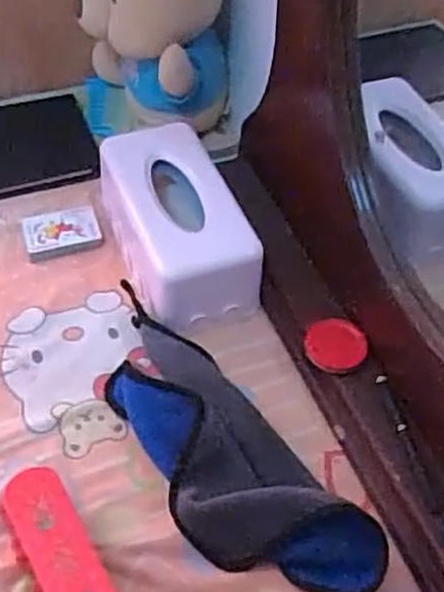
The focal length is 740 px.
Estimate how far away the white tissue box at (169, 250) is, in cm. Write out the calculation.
Opposite edges: (147, 128), (217, 319)
Real size: about 24.1 cm
Apparent size = sqrt((217 - 147)^2 + (319 - 128)^2) = 203 px
Depth = focal length * real size / apparent size = 740 * 24.1 / 203 = 87.9 cm
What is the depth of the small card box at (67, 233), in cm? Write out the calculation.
Opposite edges: (24, 242), (98, 223)
Real size: about 9.5 cm
Apparent size = sqrt((98 - 24)^2 + (242 - 223)^2) = 76 px
Depth = focal length * real size / apparent size = 740 * 9.5 / 76 = 92.5 cm
